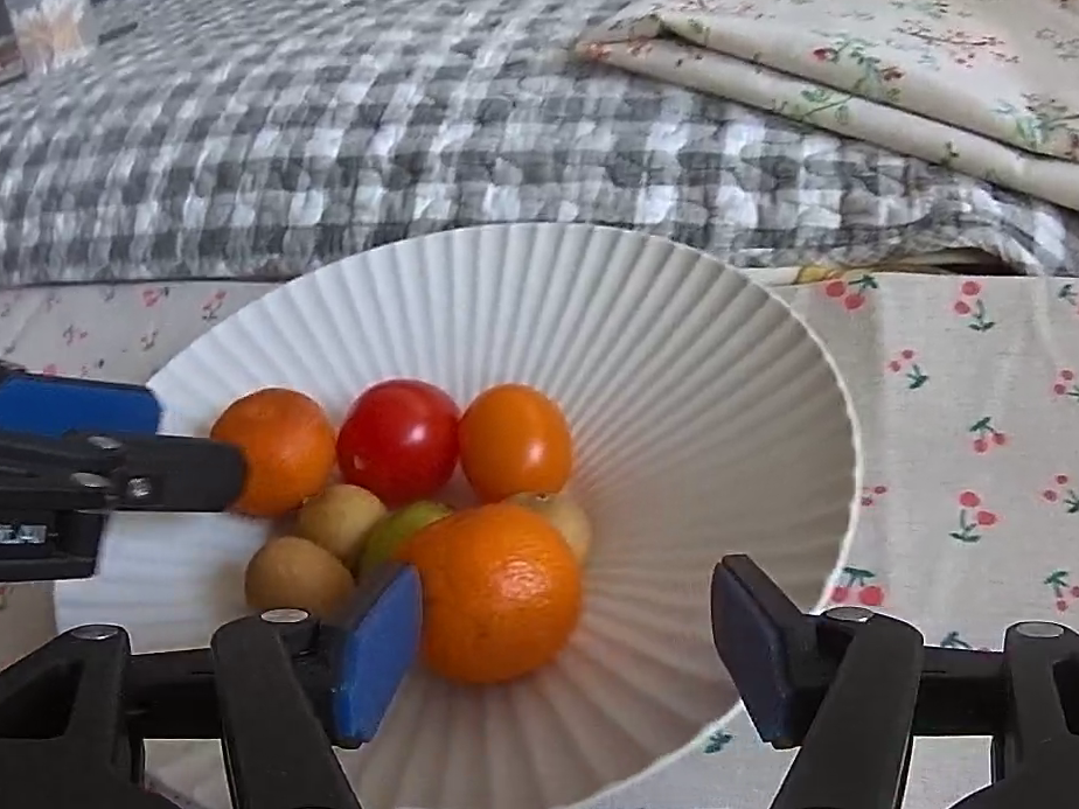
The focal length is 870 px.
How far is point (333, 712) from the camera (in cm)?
9.0
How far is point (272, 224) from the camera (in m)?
0.363
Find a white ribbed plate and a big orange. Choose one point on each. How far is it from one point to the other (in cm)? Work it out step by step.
White ribbed plate: at (684, 355), depth: about 24.9 cm
Big orange: at (505, 587), depth: about 17.3 cm
Offset across the image: about 6.7 cm
Depth offset = 24.9 - 17.3 = 7.6 cm
Total distance = sqrt(offset across the image^2 + depth offset^2) = sqrt(6.7^2 + 7.6^2) = 10.1 cm
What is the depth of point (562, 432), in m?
0.238
